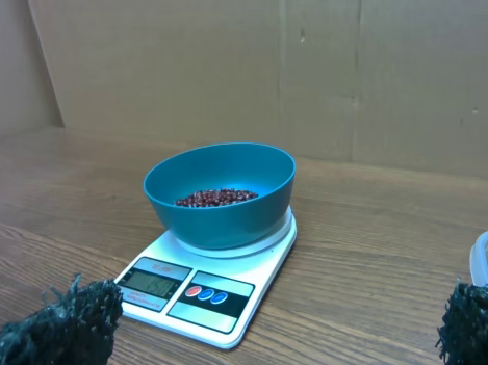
| the blue bowl physical width | 5 inches |
